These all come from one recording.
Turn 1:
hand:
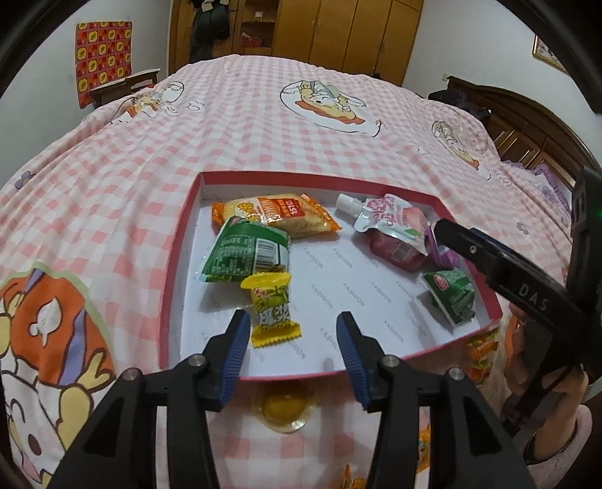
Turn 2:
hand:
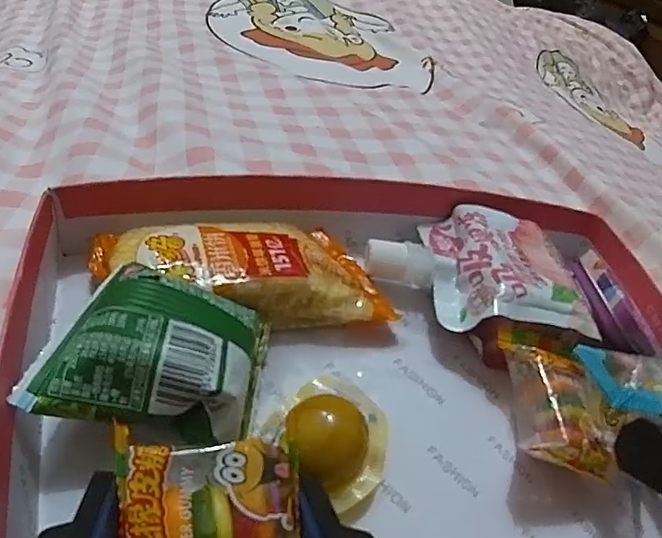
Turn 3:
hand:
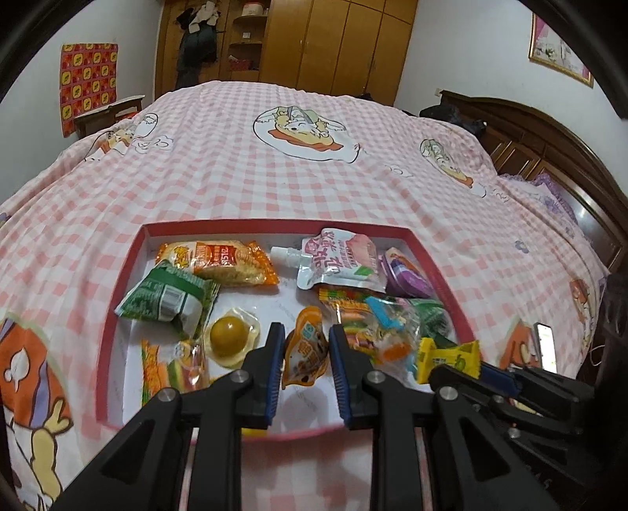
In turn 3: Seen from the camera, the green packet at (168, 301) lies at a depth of 13.4 centimeters.
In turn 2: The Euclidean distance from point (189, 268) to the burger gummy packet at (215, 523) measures 8.2 centimeters.
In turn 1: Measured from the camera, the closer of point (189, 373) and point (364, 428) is point (189, 373).
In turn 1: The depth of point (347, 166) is 31.3 centimeters.
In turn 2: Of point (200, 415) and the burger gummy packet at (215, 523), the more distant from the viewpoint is point (200, 415).
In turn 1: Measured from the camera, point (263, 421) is 11.2 centimeters away.
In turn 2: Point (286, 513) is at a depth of 9.5 centimeters.
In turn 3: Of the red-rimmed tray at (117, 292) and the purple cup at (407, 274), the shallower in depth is the red-rimmed tray.
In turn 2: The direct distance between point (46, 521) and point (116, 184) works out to 11.8 centimeters.
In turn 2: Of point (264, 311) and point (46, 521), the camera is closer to point (46, 521).
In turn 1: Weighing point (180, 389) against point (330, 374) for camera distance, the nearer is point (180, 389).
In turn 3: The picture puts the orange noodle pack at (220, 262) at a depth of 17.6 centimeters.
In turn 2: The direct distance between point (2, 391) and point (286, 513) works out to 7.4 centimeters.
